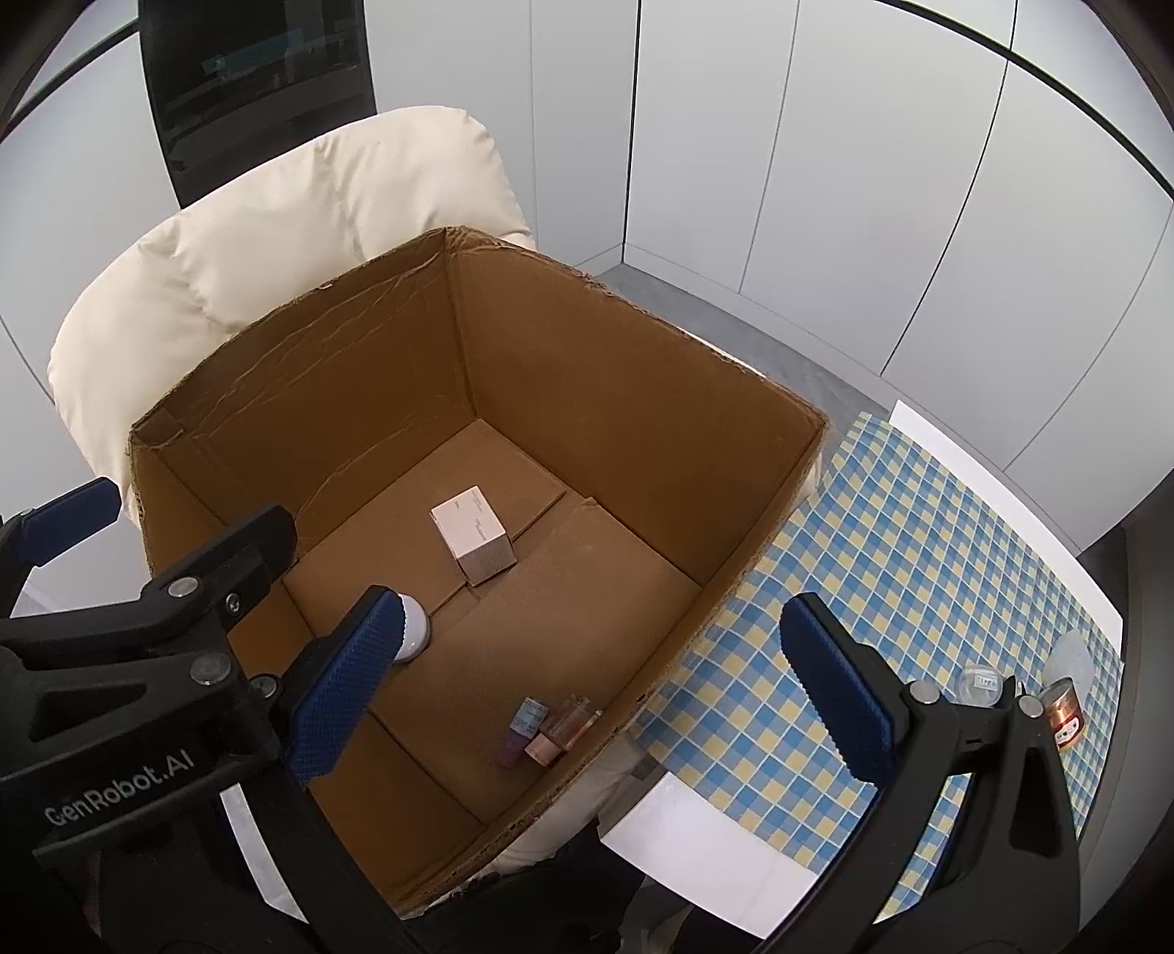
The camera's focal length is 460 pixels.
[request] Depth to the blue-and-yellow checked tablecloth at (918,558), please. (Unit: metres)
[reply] I'd say 0.33 m.
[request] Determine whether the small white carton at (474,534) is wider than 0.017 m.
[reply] yes
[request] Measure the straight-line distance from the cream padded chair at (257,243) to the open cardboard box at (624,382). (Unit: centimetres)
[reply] approx 35 cm
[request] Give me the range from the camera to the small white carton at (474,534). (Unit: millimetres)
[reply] It's roughly 319 mm from the lens.
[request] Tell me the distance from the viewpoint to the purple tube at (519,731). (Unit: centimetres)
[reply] Somewhere near 27 cm.
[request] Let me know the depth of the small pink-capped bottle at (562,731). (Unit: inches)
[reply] About 11 in from the camera.
